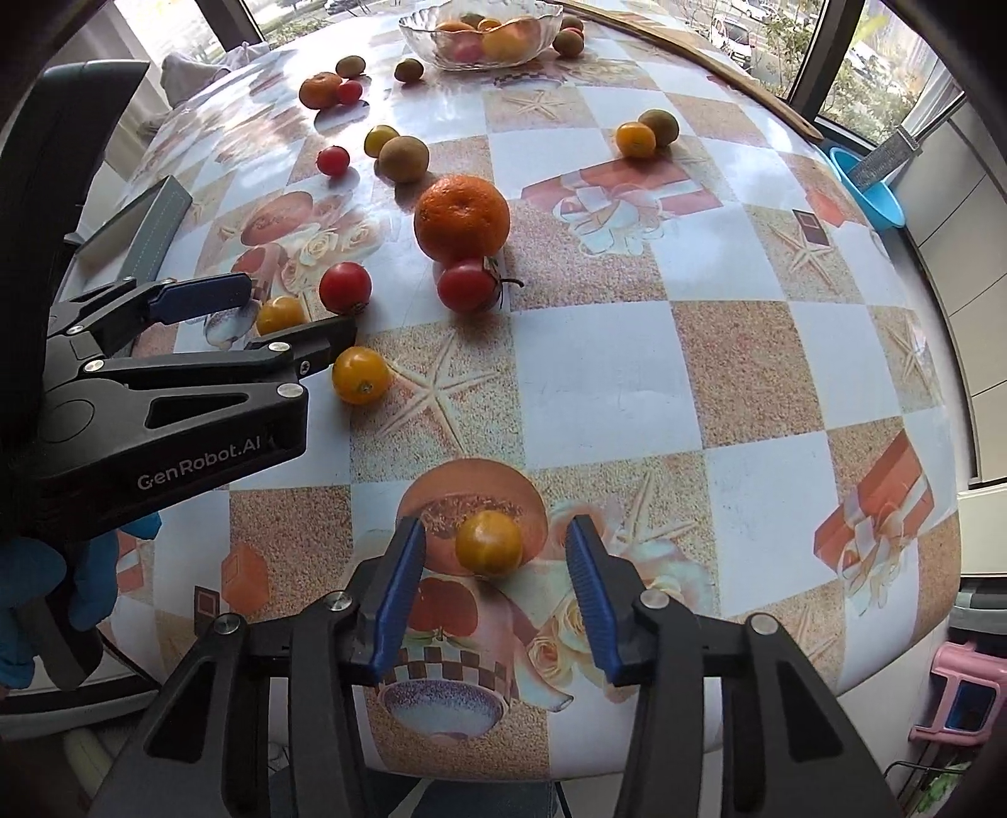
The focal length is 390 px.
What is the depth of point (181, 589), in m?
0.13
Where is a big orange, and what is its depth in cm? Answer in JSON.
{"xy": [461, 218], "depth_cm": 12.8}
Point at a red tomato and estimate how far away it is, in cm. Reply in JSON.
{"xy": [467, 287], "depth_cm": 13.4}
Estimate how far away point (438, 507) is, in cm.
13.4
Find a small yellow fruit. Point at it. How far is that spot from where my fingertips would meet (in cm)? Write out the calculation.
Where the fingertips would meet: pixel (496, 536), depth ≈ 12.9 cm
Small yellow fruit: pixel (489, 543), depth ≈ 11.4 cm
Ahead = object depth − fingertip depth = 11.4 − 12.9 = -1.5 cm
Right of the fingertips ≈ -0.2 cm
Down from the fingertips ≈ -0.2 cm
Total distance = √(ahead² + right² + down²) = √((-1.5)² + (-0.2)² + (-0.2)²) = 1.5 cm
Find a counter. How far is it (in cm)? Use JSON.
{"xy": [605, 378], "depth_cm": 13.9}
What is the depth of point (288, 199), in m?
0.18
